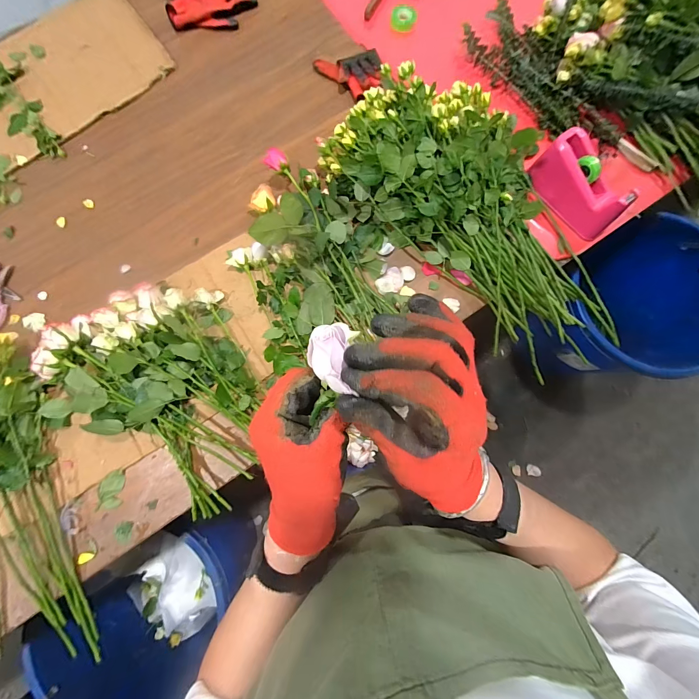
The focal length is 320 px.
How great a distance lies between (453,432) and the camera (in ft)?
0.62

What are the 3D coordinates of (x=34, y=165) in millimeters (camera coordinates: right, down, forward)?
(-718, -418, 738)

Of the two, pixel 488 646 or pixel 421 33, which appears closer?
pixel 488 646

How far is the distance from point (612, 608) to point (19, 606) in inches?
35.81

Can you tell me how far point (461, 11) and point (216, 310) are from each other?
3.142 feet

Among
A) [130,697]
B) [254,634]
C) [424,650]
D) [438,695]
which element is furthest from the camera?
[130,697]

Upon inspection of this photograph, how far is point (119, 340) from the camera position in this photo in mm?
594

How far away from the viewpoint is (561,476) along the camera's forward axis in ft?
4.36

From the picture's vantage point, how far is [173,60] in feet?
2.61

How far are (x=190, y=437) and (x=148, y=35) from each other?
970mm

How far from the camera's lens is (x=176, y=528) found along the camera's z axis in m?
0.83

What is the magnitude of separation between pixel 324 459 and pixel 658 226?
141.7cm

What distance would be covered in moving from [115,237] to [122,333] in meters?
0.27

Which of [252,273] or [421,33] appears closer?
[252,273]

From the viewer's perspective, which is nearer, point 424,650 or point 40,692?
point 424,650

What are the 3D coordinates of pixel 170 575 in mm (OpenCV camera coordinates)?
(-502, 632, 908)

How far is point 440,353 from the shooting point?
0.639ft

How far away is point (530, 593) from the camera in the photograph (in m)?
0.23

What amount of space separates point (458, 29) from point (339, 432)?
3.488ft

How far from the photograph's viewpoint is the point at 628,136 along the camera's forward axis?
75.3 cm

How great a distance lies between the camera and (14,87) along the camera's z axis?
2.440 feet

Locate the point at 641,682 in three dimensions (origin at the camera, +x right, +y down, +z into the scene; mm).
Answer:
(165, 188, 183)

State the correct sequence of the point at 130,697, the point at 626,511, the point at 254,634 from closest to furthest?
the point at 254,634, the point at 130,697, the point at 626,511
